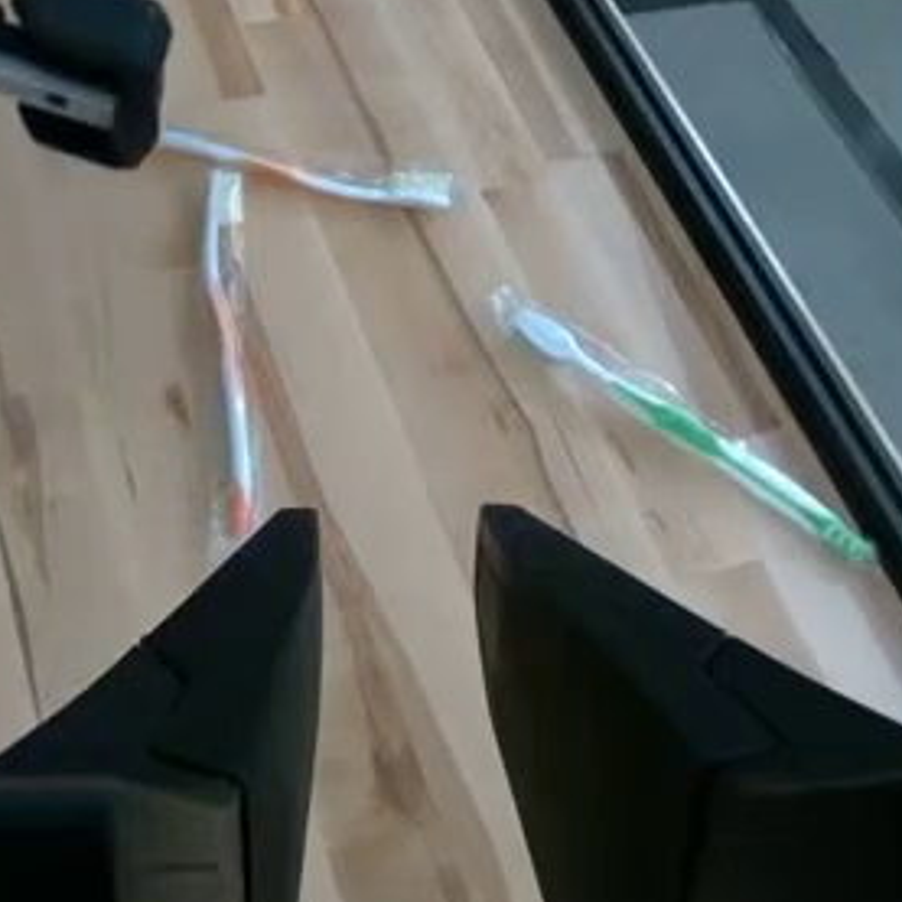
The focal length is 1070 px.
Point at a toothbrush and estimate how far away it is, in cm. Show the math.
Location: (652, 402)
Edge pixels: (494, 296), (873, 549)
Size in the image = sqrt((873 - 494)^2 + (549 - 296)^2) = 456 px
True size ≈ 19.9 cm
Depth = focal length * true size / size in the image = 1070 * 19.9 / 456 = 46.7 cm
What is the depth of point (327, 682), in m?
0.410
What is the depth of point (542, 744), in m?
0.093
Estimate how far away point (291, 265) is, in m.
0.504
